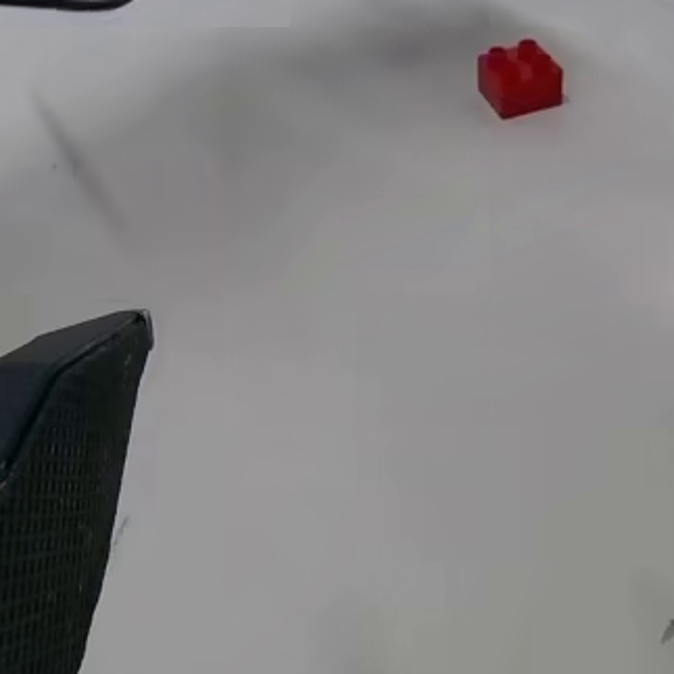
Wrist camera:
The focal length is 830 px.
Would the red block go between two walls 4 inches apart? (yes/no)
Yes

depth from camera for the red block
Measure in inches. A rough figure will do.
15

